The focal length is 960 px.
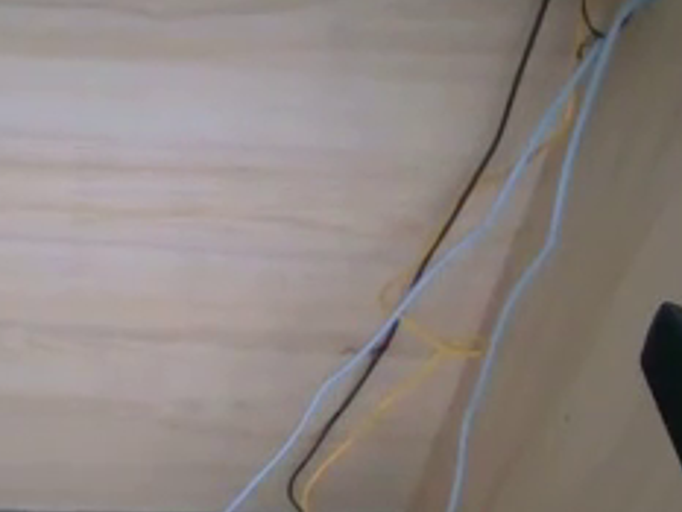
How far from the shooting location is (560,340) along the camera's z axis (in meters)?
0.838

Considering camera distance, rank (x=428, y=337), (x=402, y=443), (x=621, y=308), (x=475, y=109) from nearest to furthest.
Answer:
(x=621, y=308) → (x=475, y=109) → (x=428, y=337) → (x=402, y=443)

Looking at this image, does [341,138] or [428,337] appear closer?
[341,138]

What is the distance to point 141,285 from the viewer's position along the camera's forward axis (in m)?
0.916

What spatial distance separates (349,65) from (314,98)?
3.8 centimetres

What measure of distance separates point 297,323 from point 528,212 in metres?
0.245

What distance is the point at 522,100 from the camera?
2.731 ft

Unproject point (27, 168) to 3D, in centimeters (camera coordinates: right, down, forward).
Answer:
(-26.9, -7.4, 81.5)

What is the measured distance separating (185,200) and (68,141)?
0.382 feet

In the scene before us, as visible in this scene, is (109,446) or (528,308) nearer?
(528,308)

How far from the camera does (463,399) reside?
1.034 m

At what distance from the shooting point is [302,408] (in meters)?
1.057

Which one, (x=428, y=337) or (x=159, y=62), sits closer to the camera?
(x=159, y=62)

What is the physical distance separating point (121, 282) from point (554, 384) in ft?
1.324

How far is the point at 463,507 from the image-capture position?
1.010 meters

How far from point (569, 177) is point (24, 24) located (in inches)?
17.86

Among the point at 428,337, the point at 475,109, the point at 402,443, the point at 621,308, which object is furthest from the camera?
the point at 402,443

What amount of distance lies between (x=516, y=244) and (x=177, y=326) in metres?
0.333

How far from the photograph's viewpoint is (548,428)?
0.849 meters

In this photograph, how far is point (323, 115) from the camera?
82.7 cm

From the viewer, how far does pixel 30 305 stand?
35.90 inches

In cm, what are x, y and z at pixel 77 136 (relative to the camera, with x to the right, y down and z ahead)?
(-22.1, -9.8, 80.3)

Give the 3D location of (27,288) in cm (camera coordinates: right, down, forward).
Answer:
(-29.9, 3.2, 89.5)
